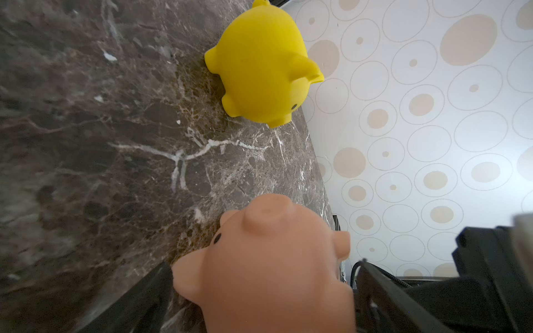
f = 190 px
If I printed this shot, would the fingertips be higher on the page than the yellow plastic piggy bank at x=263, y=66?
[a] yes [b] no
[b]
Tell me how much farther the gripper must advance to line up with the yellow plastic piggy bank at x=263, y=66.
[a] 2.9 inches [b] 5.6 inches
[b]
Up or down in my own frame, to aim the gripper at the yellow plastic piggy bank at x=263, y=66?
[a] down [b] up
[b]
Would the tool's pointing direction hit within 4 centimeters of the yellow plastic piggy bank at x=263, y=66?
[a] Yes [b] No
[b]
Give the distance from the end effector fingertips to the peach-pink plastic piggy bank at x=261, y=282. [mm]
5 millimeters
